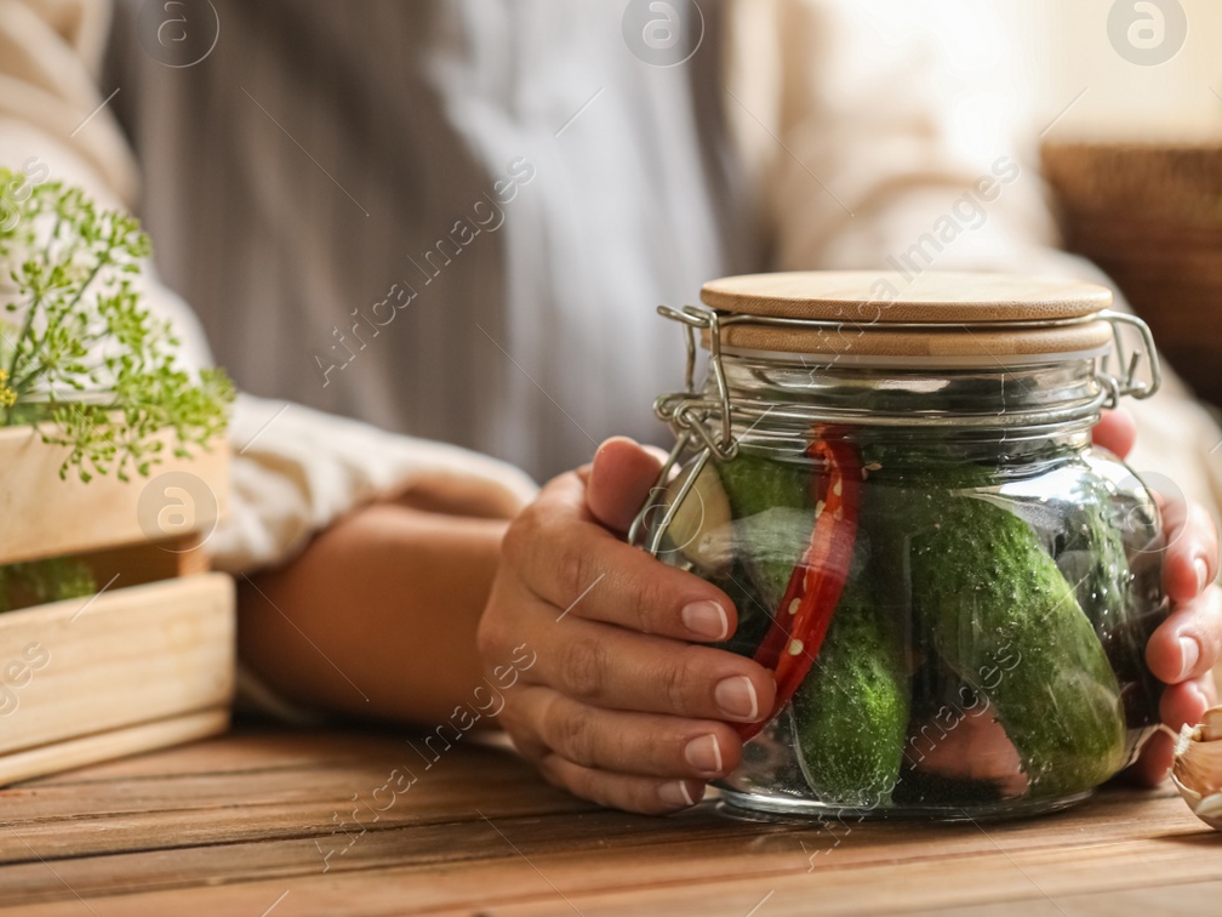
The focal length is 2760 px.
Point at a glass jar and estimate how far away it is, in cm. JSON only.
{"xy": [918, 537], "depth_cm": 67.2}
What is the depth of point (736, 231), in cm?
123.6
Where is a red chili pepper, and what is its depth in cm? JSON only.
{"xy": [815, 570], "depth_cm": 67.3}
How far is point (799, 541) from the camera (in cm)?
67.7
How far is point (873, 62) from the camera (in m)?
1.23
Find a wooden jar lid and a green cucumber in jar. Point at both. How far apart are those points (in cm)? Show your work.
Wooden jar lid: pixel (912, 302), depth ≈ 68.1 cm
Green cucumber in jar: pixel (846, 658), depth ≈ 66.6 cm
Difference in the image plane ≈ 8.7 cm
Depth difference = 68.1 − 66.6 = 1.5 cm
Straight-line distance = √(difference in the image plane² + depth difference²) = √(8.7² + 1.5²) = 8.8 cm
